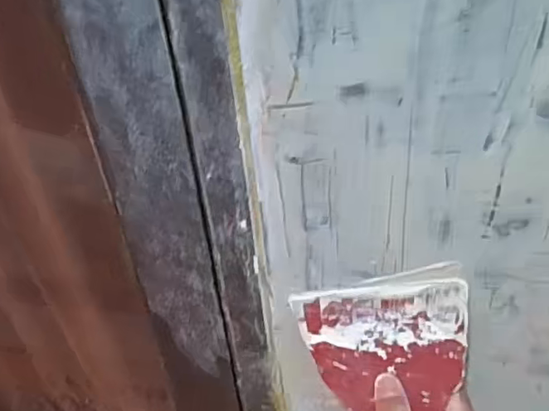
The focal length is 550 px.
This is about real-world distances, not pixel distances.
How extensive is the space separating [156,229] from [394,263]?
0.178 m

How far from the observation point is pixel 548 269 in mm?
356

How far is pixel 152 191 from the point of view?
39.2cm

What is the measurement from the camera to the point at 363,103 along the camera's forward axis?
31.0 cm

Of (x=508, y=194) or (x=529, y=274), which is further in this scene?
(x=529, y=274)

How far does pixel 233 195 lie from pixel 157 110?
75mm

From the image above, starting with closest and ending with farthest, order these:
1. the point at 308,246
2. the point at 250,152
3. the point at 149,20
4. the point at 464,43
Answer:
the point at 464,43 < the point at 149,20 < the point at 250,152 < the point at 308,246

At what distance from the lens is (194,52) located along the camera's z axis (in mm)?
312

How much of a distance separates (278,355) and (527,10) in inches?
12.72

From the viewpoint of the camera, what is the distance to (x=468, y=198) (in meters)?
0.336

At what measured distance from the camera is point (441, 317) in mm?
388

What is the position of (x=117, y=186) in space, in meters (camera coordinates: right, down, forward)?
(-0.115, -0.014, 0.396)

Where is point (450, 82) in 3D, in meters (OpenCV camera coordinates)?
(0.094, -0.066, 0.293)

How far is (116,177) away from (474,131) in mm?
240

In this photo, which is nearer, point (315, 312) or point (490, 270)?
point (490, 270)

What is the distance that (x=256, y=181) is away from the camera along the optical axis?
359 millimetres

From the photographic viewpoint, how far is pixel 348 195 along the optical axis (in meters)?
0.350

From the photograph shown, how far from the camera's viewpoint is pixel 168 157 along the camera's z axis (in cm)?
37.1

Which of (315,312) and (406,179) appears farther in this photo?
(315,312)

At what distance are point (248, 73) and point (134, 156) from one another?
11.2 cm

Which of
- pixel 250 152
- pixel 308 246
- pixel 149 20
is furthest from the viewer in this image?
pixel 308 246

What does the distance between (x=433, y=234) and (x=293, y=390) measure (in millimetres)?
214

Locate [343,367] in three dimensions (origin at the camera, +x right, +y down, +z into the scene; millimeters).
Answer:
(53, 124, 420)
